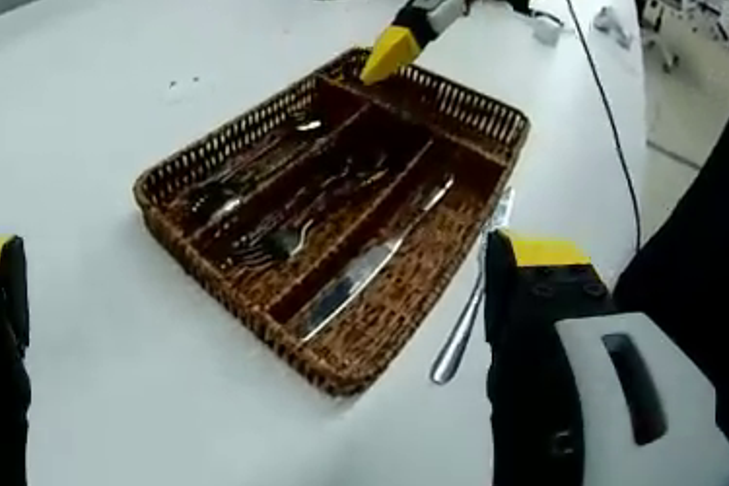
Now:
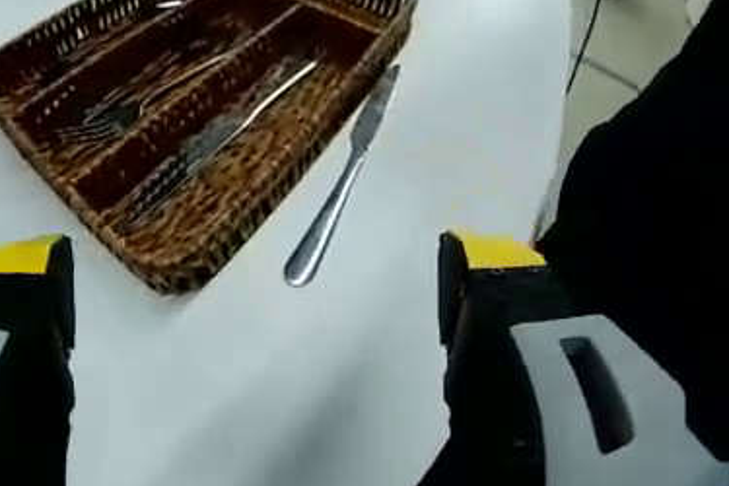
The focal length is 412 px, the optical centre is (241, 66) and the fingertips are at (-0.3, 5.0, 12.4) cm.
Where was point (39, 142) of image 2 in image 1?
[218, 267]
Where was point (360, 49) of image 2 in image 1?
[490, 180]
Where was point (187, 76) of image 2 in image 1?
[340, 204]
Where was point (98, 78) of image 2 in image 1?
[259, 204]
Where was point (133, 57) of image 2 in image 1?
[289, 184]
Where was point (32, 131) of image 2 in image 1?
[209, 256]
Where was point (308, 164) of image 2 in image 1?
[446, 282]
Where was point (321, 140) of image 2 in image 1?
[458, 261]
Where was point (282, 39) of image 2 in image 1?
[419, 168]
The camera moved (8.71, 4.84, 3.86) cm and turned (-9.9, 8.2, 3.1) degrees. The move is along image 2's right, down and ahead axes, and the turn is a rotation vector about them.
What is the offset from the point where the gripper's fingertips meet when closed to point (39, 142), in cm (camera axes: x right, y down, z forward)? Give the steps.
In image 1: (218, 267)
Lens distortion: too large to triangulate
Depth ≈ 28.8 cm
Right of the camera ≈ -15.7 cm
Down from the camera ≈ 5.9 cm
From the fingertips = (right, down, depth) − fingertips = (-15.7, 5.9, 28.8) − (-0.3, 5.0, 12.4) = (-15.4, 0.9, 16.4) cm
Between the fingers? no
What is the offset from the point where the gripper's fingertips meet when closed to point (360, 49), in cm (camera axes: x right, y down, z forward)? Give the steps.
In image 1: (490, 180)
Lens distortion: too large to triangulate
Depth ≈ 34.7 cm
Right of the camera ≈ 10.3 cm
Down from the camera ≈ -1.5 cm
From the fingertips = (right, down, depth) − fingertips = (10.3, -1.5, 34.7) − (-0.3, 5.0, 12.4) = (10.6, -6.5, 22.3) cm
Between the fingers? no
